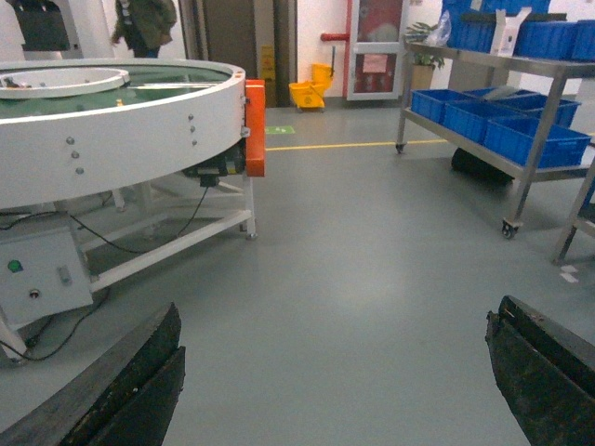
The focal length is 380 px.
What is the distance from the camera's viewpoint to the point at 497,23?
2.177 metres

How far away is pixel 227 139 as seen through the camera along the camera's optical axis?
150.4cm

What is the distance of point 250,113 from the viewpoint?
1674 millimetres

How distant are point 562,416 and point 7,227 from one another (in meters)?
1.487

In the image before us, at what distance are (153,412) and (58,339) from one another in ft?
5.457

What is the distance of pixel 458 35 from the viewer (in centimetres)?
257.3

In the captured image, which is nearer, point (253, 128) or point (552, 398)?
point (552, 398)

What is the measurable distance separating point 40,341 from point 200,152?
944mm

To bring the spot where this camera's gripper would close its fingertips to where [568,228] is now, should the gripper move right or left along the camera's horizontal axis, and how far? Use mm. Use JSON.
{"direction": "right", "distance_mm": 1250}

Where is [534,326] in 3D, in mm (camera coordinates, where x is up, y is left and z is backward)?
(-24, -58, -95)

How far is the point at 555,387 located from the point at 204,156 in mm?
1414

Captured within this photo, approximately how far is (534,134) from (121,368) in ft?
8.800

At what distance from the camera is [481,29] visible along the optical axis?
2339 millimetres

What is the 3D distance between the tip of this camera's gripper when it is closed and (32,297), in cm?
146.9

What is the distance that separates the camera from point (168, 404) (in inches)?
3.86

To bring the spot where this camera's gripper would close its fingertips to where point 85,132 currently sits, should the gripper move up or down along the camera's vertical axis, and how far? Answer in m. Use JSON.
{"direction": "up", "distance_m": 0.309}

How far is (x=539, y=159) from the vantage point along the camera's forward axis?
6.153 feet

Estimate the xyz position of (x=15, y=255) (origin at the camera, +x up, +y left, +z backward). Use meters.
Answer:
(-0.071, 0.902, -1.158)

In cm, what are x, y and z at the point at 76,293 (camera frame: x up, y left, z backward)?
(-21.4, 80.2, -130.5)

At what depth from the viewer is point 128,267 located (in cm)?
155.3

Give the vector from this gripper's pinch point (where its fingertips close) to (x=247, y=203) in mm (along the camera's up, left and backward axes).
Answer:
(176, 317, -1884)

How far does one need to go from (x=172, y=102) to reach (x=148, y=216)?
0.909 metres

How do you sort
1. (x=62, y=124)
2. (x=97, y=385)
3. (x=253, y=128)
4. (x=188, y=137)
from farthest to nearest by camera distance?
1. (x=253, y=128)
2. (x=188, y=137)
3. (x=62, y=124)
4. (x=97, y=385)

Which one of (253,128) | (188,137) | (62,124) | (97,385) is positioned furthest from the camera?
(253,128)

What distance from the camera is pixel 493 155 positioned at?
2.169 metres

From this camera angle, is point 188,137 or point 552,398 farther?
point 188,137

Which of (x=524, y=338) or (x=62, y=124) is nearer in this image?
(x=524, y=338)
